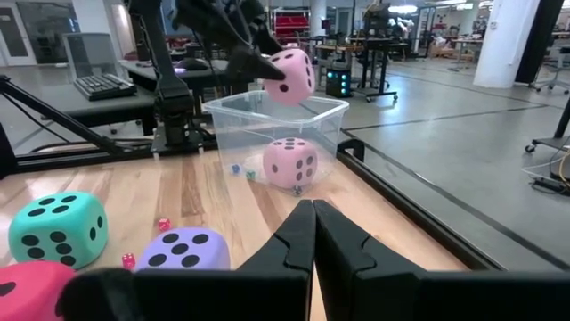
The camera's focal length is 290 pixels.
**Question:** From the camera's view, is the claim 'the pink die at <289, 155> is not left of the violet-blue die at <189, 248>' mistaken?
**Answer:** no

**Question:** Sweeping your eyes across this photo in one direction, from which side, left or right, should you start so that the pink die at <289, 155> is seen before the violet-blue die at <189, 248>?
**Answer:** right

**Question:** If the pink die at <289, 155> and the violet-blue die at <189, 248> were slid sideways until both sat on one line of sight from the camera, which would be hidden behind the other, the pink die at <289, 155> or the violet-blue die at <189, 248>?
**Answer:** the pink die

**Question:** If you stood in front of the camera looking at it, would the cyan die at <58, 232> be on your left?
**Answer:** no

